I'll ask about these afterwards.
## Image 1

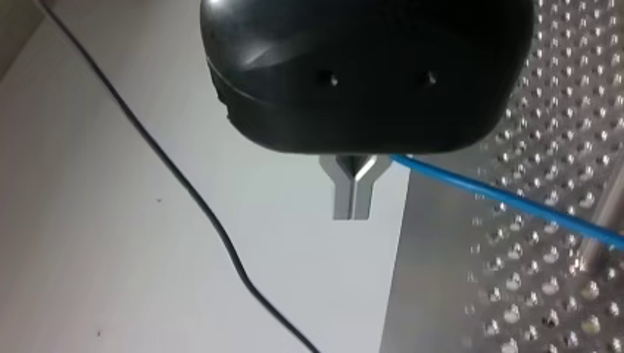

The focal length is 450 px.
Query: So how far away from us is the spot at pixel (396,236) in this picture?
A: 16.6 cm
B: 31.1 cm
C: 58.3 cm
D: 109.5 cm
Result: B
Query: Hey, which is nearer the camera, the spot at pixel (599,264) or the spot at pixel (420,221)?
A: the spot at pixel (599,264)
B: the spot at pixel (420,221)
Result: A
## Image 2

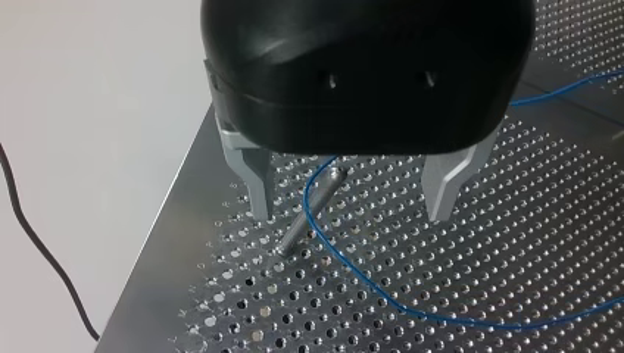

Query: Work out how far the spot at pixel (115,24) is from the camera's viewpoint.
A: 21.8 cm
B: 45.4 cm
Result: B
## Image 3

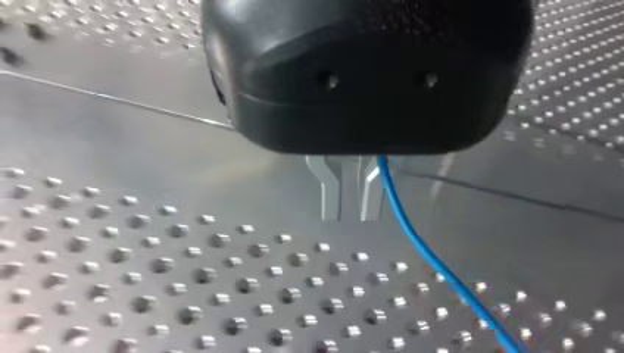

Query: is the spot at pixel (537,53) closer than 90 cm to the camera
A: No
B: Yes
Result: B
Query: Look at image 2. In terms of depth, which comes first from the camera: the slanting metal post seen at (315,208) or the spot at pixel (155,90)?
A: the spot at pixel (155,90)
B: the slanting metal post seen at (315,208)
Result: B
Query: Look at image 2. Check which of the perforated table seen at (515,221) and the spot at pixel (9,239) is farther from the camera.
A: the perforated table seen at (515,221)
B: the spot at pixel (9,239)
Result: A
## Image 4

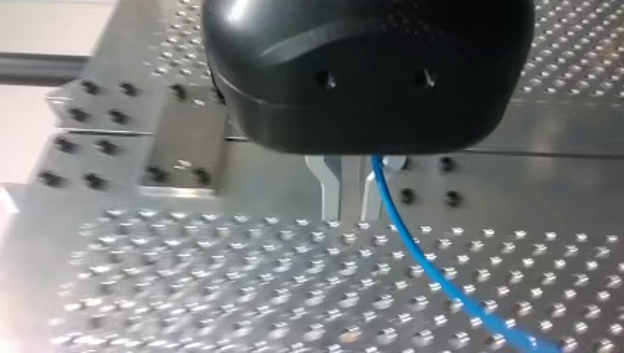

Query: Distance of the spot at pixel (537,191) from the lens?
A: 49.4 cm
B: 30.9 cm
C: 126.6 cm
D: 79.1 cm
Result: B
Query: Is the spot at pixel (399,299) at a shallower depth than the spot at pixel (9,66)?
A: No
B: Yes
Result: B
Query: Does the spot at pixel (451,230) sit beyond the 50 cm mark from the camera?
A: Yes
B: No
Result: B
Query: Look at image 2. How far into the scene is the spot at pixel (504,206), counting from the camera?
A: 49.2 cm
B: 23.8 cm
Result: A
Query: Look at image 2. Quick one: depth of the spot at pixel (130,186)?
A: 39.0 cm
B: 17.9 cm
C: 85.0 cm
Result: A
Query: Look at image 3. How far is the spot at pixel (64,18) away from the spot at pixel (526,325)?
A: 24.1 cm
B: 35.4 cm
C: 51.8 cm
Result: B
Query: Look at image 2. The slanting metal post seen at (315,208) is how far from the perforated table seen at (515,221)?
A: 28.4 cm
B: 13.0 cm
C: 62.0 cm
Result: A
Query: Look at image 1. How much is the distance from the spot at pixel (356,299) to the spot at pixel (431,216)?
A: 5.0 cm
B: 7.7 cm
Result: B
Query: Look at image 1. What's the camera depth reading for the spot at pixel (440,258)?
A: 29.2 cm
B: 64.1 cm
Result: A
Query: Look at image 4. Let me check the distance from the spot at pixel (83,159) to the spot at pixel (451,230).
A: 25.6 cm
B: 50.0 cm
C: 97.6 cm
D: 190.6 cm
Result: A
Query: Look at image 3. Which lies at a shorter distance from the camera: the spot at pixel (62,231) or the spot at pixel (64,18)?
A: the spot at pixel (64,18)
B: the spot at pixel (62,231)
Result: B
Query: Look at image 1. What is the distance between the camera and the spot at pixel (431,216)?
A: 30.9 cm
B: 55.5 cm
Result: A
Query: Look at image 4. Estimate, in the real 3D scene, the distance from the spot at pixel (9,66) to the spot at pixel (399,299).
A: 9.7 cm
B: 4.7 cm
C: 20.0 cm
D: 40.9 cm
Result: D
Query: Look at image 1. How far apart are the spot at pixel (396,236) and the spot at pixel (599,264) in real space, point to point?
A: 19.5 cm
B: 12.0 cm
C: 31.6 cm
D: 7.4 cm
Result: B
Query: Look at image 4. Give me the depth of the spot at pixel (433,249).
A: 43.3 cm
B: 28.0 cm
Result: B
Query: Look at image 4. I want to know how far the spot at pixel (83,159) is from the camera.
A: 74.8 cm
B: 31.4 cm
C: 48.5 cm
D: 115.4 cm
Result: B
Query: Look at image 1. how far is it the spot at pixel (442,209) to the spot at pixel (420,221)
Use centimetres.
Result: 1.7 cm
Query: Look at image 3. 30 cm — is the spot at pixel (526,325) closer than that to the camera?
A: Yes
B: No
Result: A
